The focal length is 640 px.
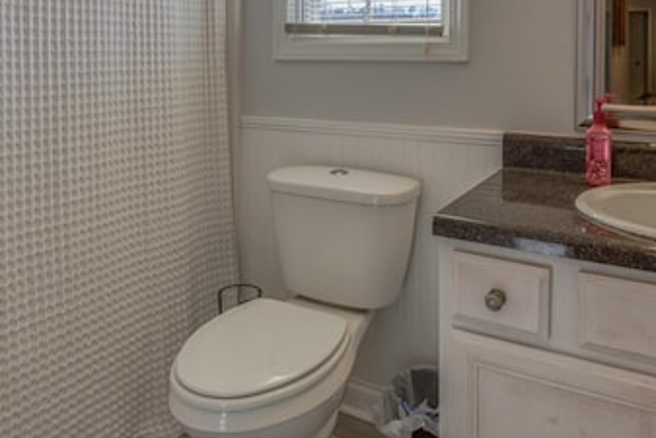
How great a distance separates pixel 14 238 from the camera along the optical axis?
59.6 inches

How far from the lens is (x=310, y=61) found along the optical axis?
2040 mm

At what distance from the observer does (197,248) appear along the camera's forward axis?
83.1 inches

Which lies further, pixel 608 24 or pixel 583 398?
pixel 608 24

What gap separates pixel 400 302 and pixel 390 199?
0.42m

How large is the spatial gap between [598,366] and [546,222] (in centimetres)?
27

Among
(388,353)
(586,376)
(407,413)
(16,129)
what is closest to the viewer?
(586,376)

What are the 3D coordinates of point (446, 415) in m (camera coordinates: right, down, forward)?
(0.25, 0.41, 1.39)

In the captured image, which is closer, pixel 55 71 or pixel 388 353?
pixel 55 71

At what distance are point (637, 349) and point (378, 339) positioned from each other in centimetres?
103

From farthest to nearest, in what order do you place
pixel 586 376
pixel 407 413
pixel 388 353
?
pixel 388 353 → pixel 407 413 → pixel 586 376

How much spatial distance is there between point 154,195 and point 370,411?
99 centimetres

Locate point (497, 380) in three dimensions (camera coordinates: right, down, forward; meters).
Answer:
(0.33, 0.31, 1.30)

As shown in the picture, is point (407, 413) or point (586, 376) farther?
point (407, 413)

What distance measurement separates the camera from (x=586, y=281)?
1.17 metres

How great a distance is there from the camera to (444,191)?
1.87m

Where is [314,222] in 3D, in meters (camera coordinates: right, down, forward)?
(-0.04, 0.01, 1.83)

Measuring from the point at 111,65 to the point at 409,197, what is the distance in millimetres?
906

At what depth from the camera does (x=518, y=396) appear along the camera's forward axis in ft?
4.22

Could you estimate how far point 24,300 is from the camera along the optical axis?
61.5 inches

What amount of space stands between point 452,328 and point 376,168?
744 millimetres

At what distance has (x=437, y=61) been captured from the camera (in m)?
1.82

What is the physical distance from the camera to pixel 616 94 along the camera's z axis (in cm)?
161
